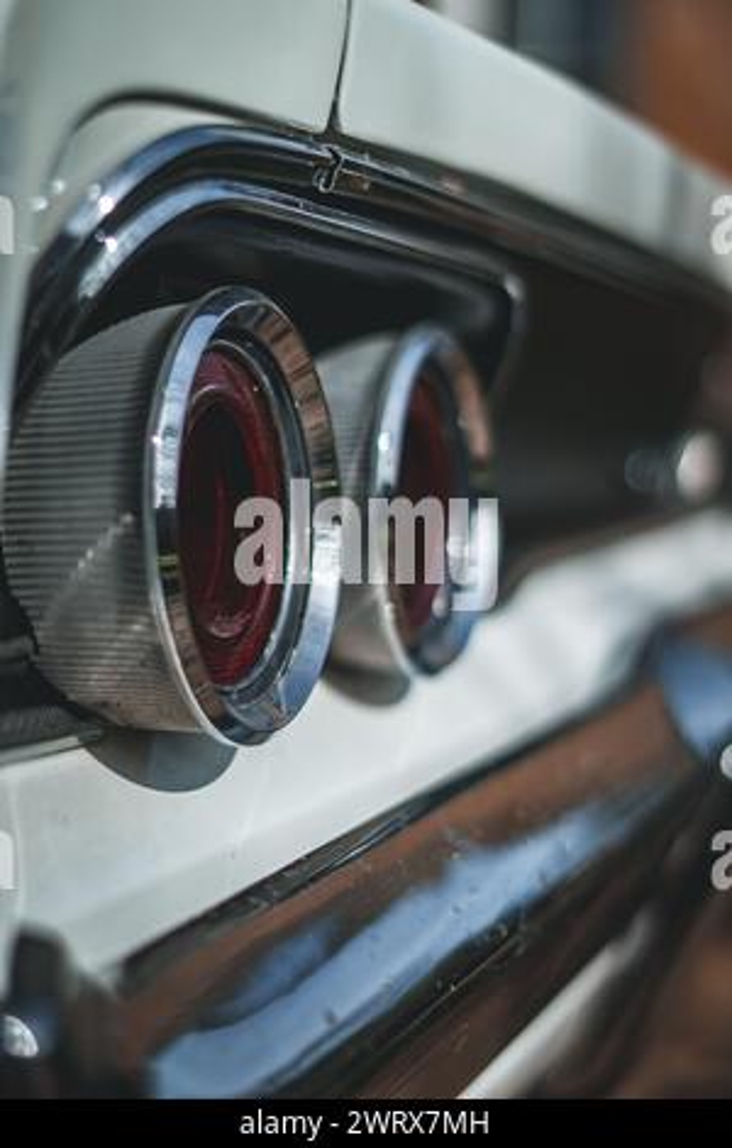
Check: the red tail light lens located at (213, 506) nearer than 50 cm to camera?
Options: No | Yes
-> No
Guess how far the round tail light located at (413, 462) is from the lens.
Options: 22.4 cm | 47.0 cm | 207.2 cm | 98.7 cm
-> 98.7 cm
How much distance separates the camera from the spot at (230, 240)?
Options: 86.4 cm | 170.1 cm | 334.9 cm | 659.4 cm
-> 86.4 cm
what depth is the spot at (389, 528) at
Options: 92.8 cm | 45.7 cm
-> 92.8 cm
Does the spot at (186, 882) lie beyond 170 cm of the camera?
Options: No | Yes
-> No
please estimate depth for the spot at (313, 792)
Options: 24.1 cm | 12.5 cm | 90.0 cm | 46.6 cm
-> 90.0 cm
